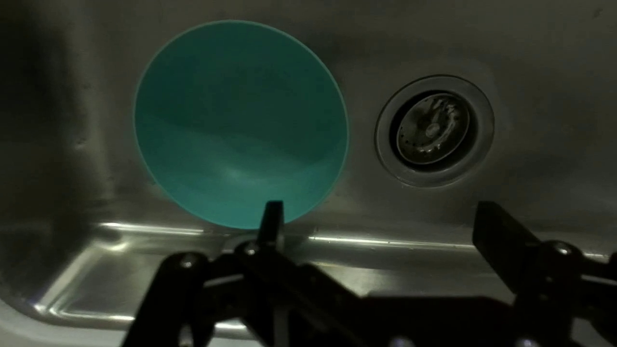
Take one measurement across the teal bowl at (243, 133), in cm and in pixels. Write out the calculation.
Actual span ≈ 17.3 cm
Opposite edges: (138, 144), (343, 102)
Span in pixels = √((343 - 138)² + (144 - 102)²) = 209 px
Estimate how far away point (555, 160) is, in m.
0.359
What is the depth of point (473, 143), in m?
0.360
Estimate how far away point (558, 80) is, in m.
0.325
